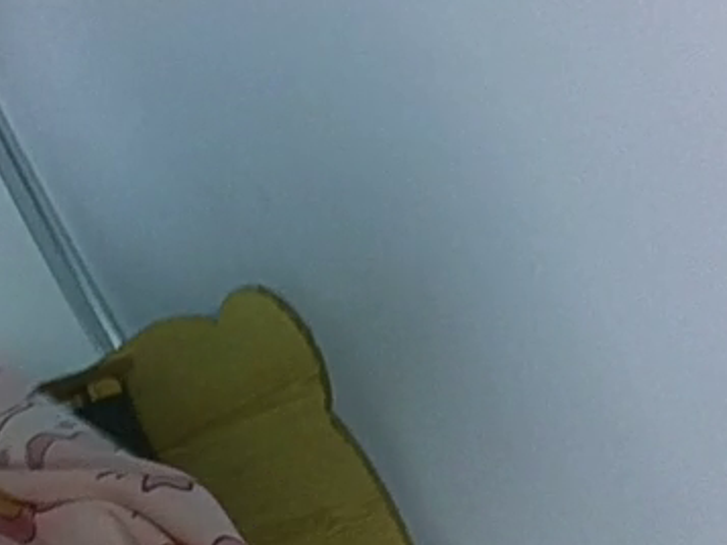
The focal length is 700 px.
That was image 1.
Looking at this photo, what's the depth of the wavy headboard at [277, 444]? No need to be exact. 46cm
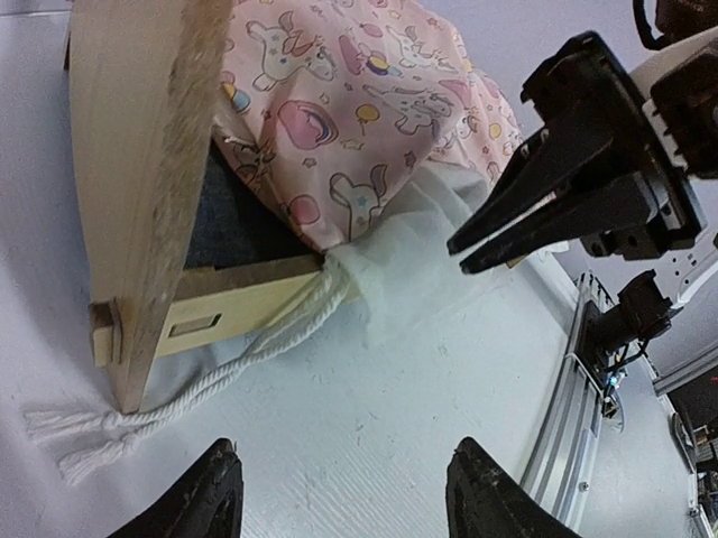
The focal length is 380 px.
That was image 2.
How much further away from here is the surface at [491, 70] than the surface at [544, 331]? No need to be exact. 19cm
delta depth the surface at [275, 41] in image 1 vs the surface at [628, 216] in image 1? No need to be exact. 7cm
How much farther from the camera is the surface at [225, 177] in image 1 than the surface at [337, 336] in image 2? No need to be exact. 30cm
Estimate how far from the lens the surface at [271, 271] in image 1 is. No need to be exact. 58cm
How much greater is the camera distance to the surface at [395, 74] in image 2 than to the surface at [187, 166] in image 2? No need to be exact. 17cm
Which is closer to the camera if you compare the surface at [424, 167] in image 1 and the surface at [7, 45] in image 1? The surface at [424, 167] in image 1
